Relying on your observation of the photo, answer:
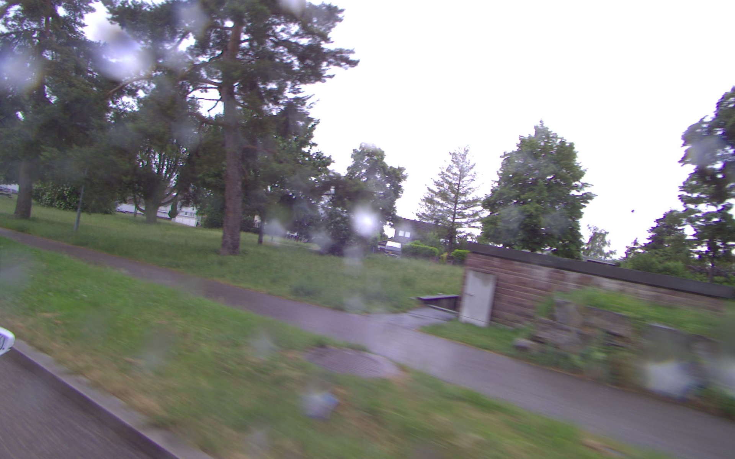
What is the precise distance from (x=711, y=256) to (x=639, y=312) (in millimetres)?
20356

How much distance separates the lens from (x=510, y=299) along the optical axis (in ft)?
26.7

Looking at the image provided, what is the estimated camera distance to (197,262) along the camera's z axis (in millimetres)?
11894

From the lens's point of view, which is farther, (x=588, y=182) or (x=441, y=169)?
(x=441, y=169)

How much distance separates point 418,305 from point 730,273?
3394 centimetres

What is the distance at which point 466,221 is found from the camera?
4694cm

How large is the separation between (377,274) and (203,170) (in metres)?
7.06

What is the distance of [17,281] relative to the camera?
617cm

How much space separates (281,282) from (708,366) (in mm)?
8631

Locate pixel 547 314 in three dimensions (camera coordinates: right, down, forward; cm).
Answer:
(288, 117, 612)

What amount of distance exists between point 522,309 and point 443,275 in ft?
32.6

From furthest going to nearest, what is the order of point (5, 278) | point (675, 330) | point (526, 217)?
1. point (526, 217)
2. point (5, 278)
3. point (675, 330)

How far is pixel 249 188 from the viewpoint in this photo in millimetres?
16653

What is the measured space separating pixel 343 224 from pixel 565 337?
19.6 meters

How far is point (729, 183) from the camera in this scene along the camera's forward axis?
56.3 ft

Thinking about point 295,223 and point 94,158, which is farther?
point 295,223

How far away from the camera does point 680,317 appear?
18.1ft

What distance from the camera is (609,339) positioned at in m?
5.38

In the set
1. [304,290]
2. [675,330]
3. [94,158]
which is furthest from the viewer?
[94,158]

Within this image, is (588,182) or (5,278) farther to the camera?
(588,182)

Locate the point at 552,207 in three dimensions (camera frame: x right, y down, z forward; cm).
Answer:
(1129, -190, 2319)

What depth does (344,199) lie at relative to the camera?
11946 millimetres

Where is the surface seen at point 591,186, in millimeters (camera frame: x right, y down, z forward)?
(13838, -3227, 23488)
